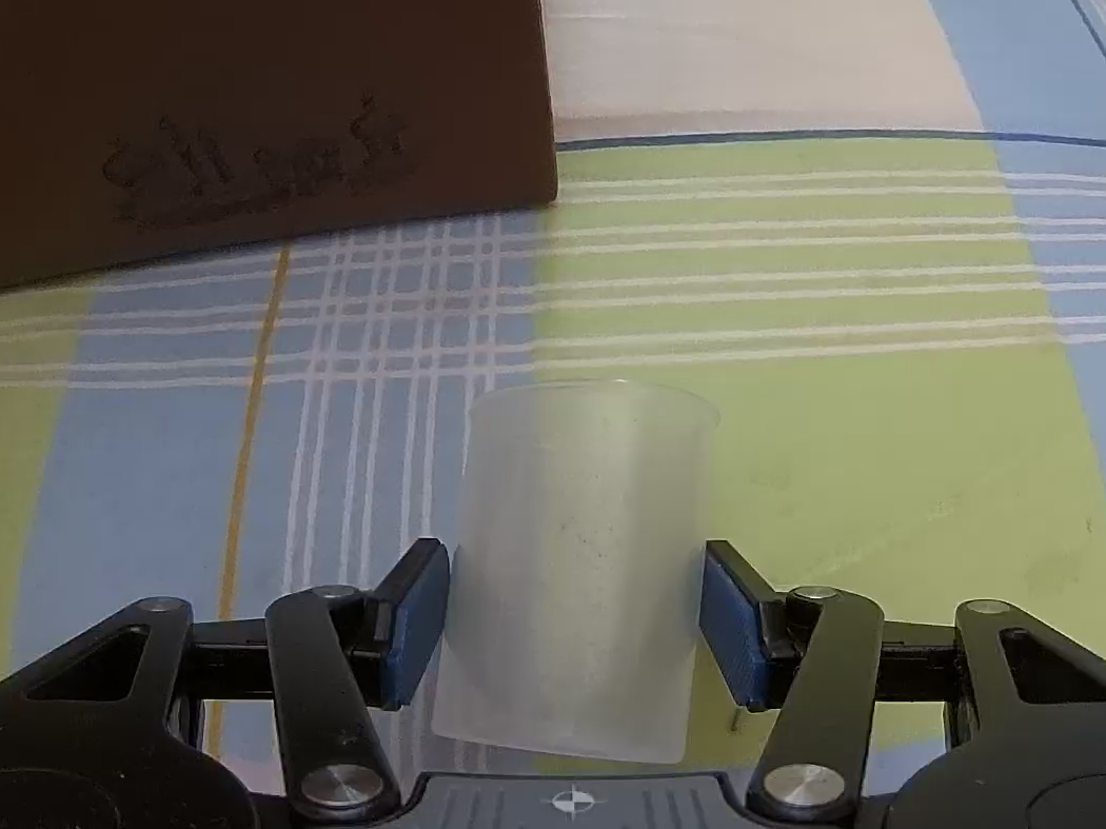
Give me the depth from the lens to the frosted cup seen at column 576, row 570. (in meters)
The frosted cup seen at column 576, row 570 sits 0.118 m from the camera.
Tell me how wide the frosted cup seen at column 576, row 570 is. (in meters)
The real width of the frosted cup seen at column 576, row 570 is roughly 0.040 m.
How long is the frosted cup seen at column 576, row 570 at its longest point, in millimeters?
End to end, the frosted cup seen at column 576, row 570 spans about 60 mm.
